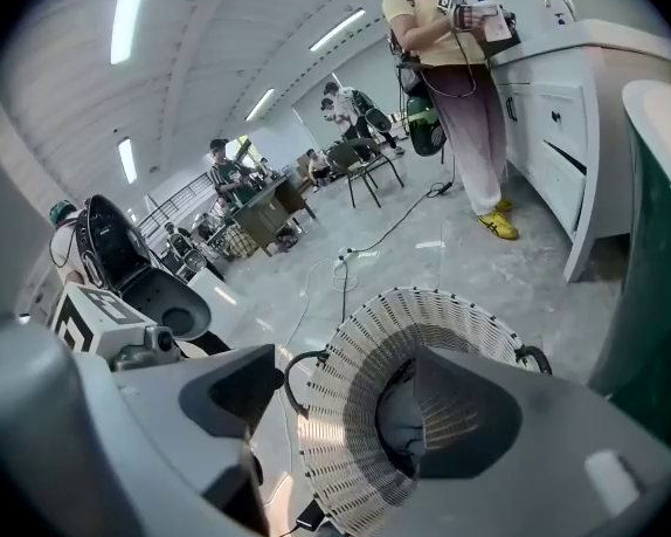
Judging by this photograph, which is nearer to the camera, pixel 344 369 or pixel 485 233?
pixel 344 369

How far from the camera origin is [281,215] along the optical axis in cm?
230.9

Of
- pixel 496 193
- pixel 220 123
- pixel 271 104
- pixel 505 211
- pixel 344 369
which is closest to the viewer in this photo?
pixel 344 369

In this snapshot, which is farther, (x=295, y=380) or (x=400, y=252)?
(x=400, y=252)

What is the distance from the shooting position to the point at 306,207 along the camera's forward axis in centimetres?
242.0

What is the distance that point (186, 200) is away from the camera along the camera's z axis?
4.495 meters

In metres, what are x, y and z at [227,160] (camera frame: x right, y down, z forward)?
(-1.420, -1.370, 1.857)

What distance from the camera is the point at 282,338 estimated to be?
42.69 inches

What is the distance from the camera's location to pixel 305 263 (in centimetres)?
162.1

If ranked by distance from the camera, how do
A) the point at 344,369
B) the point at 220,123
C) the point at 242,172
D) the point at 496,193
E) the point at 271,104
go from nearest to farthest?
the point at 344,369 < the point at 496,193 < the point at 242,172 < the point at 220,123 < the point at 271,104

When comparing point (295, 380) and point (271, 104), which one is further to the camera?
point (271, 104)

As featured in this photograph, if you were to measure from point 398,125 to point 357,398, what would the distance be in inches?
214.28

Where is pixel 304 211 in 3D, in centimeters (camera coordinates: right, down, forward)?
(-56.6, -103.0, 305.2)

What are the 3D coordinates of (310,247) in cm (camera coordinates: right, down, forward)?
(-26.6, -22.1, 183.0)

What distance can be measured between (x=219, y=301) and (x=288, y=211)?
1.532m

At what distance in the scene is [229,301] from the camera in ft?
5.175

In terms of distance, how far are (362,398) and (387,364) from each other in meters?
0.111

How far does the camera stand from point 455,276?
0.684 m

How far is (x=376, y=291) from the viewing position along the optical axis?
2.977ft

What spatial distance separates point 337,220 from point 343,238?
46.8 cm

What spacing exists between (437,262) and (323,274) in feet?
2.655

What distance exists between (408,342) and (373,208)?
1.439 metres

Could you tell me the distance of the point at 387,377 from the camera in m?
0.450
